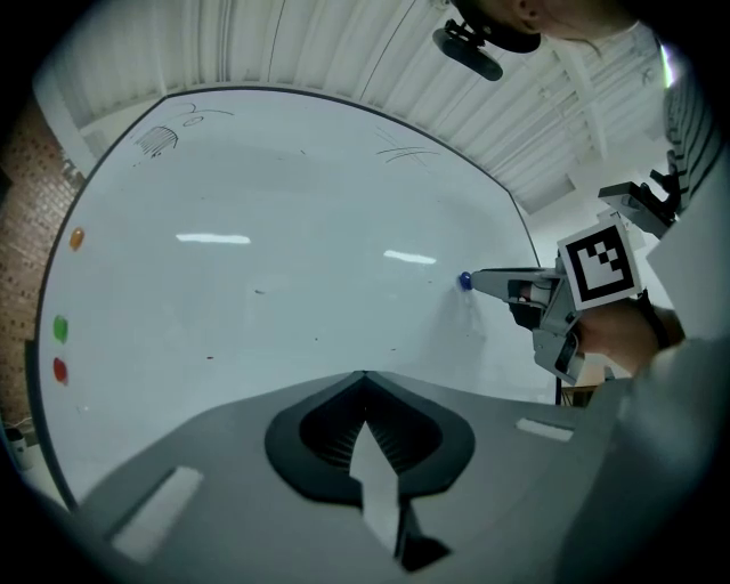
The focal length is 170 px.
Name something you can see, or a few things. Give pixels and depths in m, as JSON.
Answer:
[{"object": "magnet", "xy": [465, 281], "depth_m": 0.230}]

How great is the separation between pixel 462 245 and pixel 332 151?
258 millimetres

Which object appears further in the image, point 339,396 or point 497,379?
point 497,379

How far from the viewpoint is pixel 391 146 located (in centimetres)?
27.9

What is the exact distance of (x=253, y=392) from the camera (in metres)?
0.11

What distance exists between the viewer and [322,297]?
15.5cm

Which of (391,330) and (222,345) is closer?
(222,345)

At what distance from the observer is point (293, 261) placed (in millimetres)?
153

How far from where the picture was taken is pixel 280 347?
129 millimetres

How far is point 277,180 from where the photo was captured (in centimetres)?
16.9

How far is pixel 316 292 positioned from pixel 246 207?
11.9 cm

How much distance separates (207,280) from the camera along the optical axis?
118mm

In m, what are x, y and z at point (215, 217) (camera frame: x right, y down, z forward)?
(-0.151, -0.075, 0.132)

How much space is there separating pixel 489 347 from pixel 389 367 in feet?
0.61

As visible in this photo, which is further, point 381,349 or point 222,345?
point 381,349

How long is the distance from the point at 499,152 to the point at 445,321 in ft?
8.12

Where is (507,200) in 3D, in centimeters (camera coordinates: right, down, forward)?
(52.5, -34.1, 49.0)

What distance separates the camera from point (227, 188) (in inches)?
5.64
